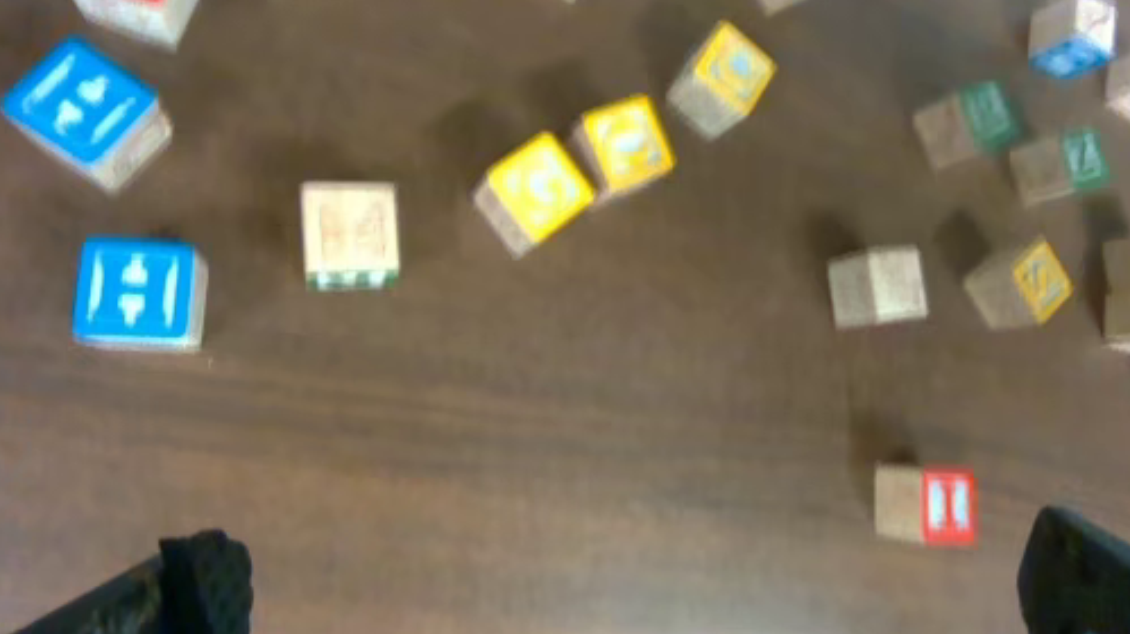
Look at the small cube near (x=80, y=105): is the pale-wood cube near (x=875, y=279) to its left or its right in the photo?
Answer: right
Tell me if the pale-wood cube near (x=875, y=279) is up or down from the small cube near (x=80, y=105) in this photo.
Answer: down
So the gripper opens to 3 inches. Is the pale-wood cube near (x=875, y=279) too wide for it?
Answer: nope
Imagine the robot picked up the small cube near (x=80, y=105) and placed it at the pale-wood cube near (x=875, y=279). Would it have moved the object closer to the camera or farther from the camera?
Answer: farther
